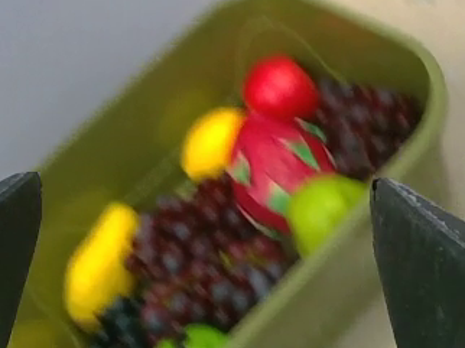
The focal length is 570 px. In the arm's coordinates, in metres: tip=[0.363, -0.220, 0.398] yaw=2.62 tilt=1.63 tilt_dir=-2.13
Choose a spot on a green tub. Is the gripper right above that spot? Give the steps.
Green tub: pixel (120, 156)
Where the gripper would land: below the image
Error right in the image ≈ -0.239 m
Error up in the image ≈ 0.281 m
Image right, in the arm's axes = (cos(yaw), sin(yaw)) = (cos(2.62), sin(2.62)) = (-0.867, 0.498)
Image up, in the arm's axes = (-sin(yaw), cos(yaw)) = (-0.498, -0.867)
Move = error right × image right + error up × image up = -0.239 × (-0.867, 0.498) + 0.281 × (-0.498, -0.867) = (0.067, -0.363) m
New position = tip + move = (0.363, -0.220) + (0.067, -0.363) = (0.430, -0.583) m
Distance to move = √(0.067² + (-0.363)²) = 0.369 m
Lined up (within 0.02 m)? 0.369 ≥ 0.02, so no
